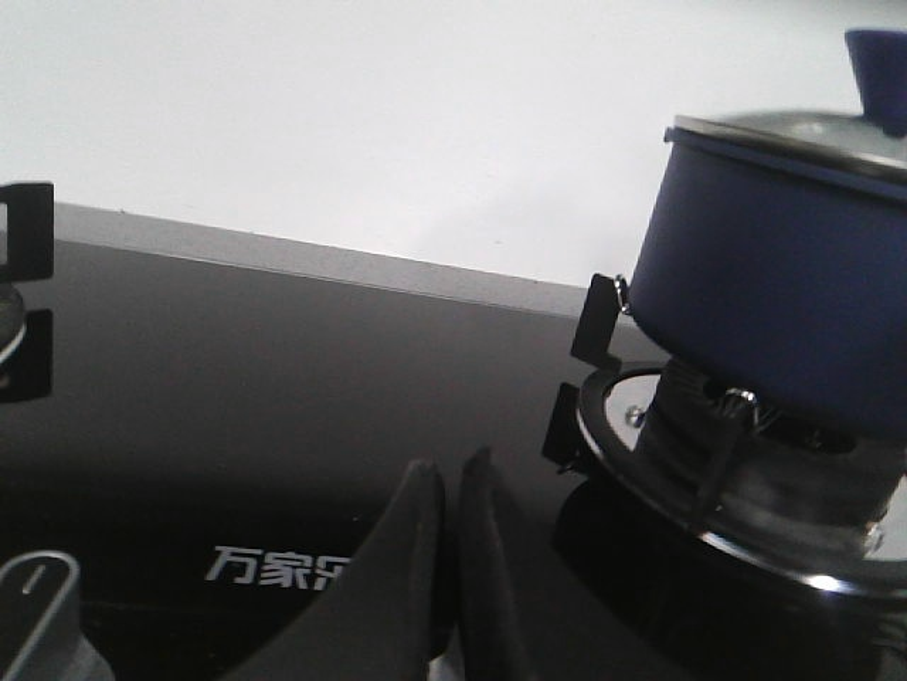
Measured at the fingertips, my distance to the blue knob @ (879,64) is 26 centimetres.
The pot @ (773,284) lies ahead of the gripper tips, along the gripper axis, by 13 centimetres.
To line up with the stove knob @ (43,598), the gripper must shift left.
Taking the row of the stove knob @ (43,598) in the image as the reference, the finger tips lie above it.
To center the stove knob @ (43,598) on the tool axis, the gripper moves 8 centimetres left and 3 centimetres down.
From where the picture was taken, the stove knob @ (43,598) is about 14 centimetres away.
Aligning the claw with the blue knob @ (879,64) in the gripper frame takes 16 centimetres right and 7 centimetres up.
